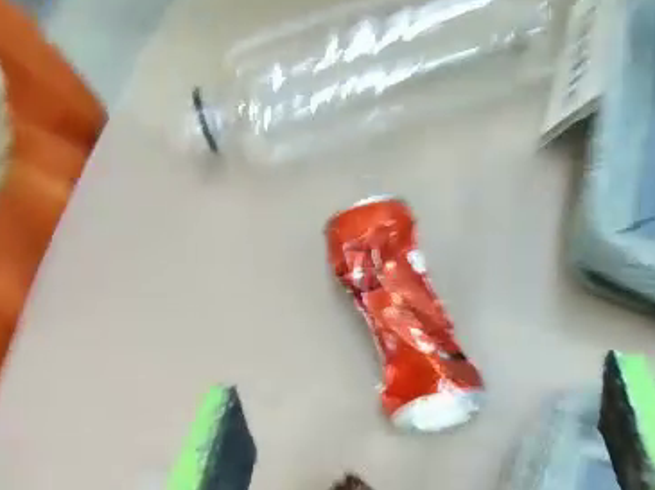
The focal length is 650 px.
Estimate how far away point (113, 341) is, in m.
0.387
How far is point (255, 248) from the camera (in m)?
0.404
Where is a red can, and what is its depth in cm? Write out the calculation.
Position in the image: (429, 385)
Edge pixels: (352, 207), (447, 428)
Size in pixels = sqrt((447 - 352)**2 + (428 - 207)**2) = 241 px
Actual size ~ 12.9 cm
Distance = focal length * actual size / size in pixels = 650 * 12.9 / 241 = 34.8 cm
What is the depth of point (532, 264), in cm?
38.6
